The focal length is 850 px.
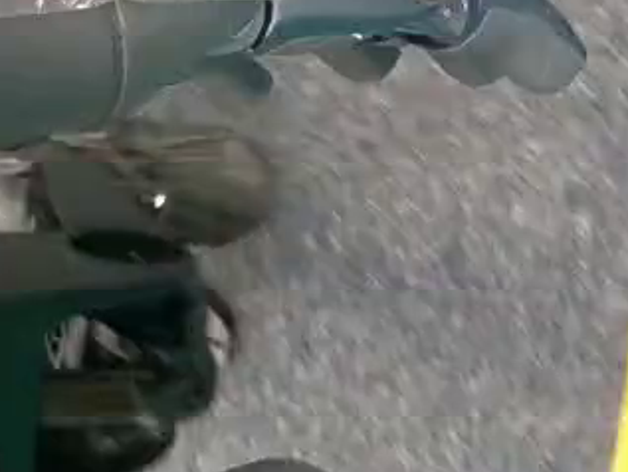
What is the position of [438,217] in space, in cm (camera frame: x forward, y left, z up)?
(59.2, -8.9, 1.3)

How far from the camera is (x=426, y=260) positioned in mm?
601

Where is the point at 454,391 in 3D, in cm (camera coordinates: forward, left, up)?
(62.4, -10.6, -11.5)

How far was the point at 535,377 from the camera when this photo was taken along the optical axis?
0.614 meters

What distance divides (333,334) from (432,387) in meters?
0.084

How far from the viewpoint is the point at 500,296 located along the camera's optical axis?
1.975 ft

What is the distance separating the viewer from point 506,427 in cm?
62.6

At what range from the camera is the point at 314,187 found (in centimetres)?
59.6

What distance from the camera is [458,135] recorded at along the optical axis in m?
0.577

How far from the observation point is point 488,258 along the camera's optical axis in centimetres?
59.6

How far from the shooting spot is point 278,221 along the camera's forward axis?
604 millimetres

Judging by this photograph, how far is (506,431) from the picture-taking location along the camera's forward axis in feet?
2.058

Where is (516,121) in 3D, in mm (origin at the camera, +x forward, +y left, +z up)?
(570, -139, 78)
